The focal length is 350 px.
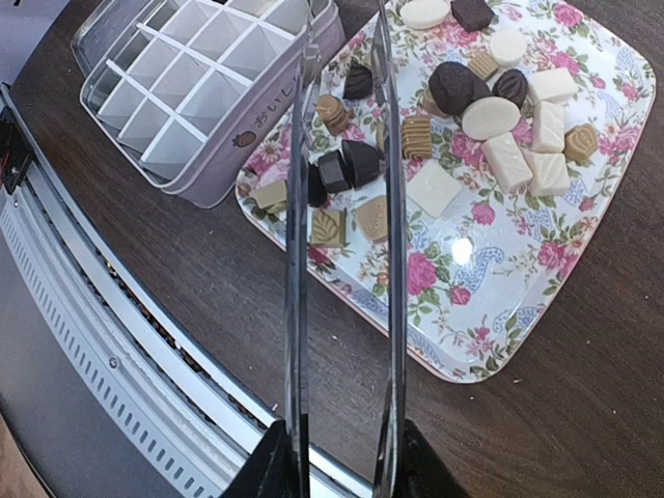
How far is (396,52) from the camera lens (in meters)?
0.238

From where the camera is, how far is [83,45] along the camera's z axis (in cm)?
33.8

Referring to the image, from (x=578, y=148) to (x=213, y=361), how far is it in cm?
29.8

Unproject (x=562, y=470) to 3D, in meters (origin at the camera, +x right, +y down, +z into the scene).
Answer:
(0.162, 0.161, 0.180)

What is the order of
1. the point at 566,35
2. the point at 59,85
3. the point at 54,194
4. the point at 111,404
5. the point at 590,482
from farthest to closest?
the point at 59,85 > the point at 54,194 > the point at 111,404 > the point at 566,35 > the point at 590,482

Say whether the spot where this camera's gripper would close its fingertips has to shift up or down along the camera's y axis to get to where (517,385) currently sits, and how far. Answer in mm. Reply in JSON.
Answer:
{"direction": "down", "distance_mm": 37}

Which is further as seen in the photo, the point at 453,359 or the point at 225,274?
the point at 225,274

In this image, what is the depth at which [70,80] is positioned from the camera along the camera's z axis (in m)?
0.337

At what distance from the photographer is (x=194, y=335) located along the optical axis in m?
0.250

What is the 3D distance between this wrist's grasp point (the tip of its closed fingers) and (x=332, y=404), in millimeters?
140

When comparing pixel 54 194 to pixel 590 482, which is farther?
pixel 54 194

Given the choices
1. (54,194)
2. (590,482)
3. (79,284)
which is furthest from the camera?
(54,194)

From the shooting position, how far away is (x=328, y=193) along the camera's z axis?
0.748ft

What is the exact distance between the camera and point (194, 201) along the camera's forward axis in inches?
9.53

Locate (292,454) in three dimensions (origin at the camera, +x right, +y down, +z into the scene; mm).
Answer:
(-11, 52, 77)

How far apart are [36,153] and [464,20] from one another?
50.4cm

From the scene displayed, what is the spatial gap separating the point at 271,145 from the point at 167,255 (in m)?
0.123

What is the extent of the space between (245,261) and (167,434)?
0.163 meters

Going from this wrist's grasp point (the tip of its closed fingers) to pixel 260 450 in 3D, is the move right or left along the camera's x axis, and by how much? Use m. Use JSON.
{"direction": "left", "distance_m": 0.020}

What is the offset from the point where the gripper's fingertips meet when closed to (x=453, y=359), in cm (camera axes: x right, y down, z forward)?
(7.1, 1.6, 11.0)

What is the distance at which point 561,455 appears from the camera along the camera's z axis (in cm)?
18.3

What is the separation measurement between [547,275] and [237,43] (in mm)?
262

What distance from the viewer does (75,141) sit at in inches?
12.32

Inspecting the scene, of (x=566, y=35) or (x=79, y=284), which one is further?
(x=79, y=284)

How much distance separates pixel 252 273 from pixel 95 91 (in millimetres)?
233

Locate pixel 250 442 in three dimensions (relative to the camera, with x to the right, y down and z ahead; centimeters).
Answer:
(-6.5, 14.6, 22.9)

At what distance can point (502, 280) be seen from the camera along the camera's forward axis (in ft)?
0.671
